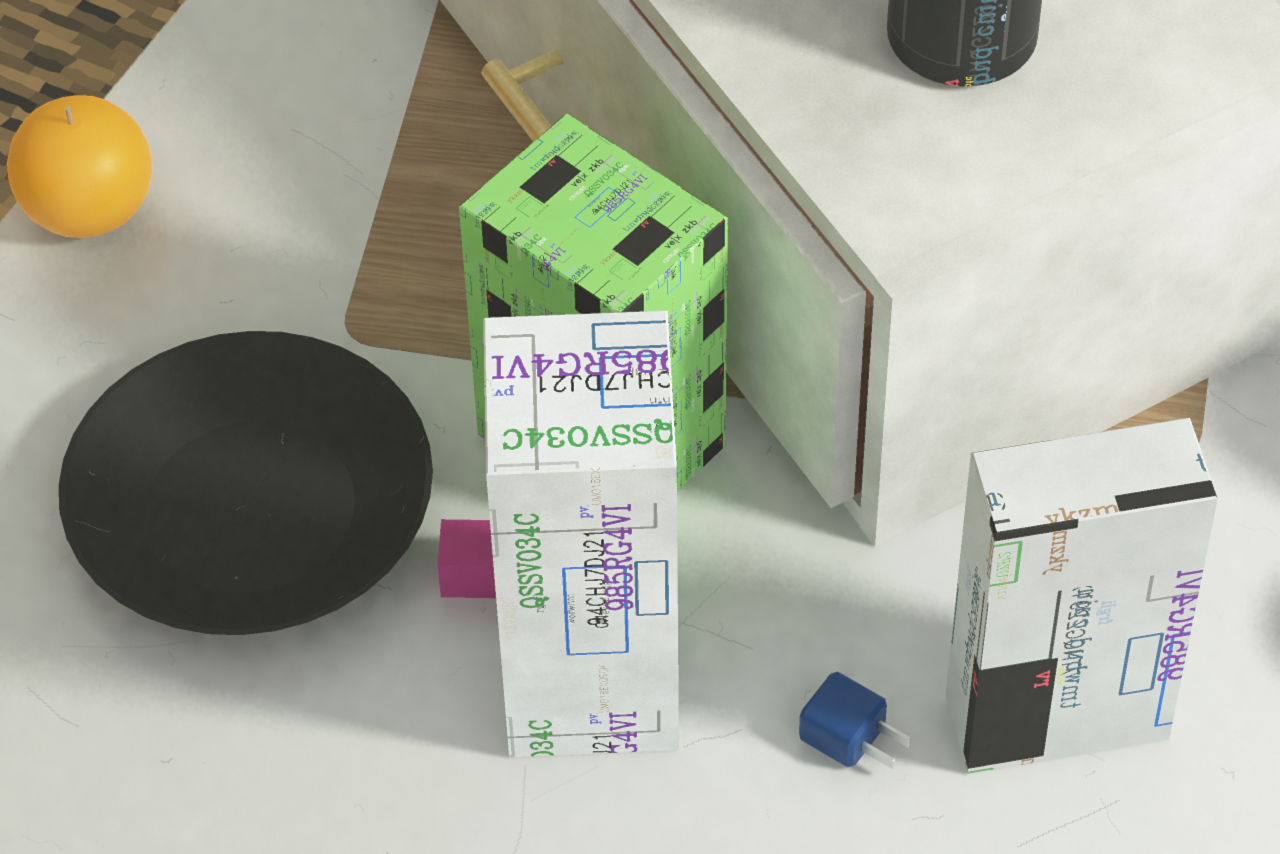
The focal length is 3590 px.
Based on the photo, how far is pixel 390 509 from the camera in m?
1.601

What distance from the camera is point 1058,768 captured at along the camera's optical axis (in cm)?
153.3

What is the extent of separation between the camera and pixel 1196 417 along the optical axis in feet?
5.386

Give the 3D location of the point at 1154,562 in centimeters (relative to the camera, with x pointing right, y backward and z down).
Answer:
(20.4, -142.4, 5.4)

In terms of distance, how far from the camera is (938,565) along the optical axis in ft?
5.235

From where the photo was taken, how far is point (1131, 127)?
4.961 feet

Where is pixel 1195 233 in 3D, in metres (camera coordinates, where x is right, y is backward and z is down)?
(0.240, -1.552, -0.084)

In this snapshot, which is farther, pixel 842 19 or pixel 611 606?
pixel 842 19

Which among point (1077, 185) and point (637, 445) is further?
point (1077, 185)

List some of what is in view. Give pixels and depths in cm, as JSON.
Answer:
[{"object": "charger", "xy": [847, 721], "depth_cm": 152.0}, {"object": "box", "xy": [584, 530], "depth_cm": 140.4}]

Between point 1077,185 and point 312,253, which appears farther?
point 312,253

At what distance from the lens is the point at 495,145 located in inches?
68.69

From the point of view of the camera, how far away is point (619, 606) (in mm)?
1448

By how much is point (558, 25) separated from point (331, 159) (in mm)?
160

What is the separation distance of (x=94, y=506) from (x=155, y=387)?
6.8 centimetres

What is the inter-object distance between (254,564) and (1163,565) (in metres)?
0.415

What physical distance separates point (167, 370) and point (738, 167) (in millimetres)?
295

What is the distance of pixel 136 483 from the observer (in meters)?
1.619
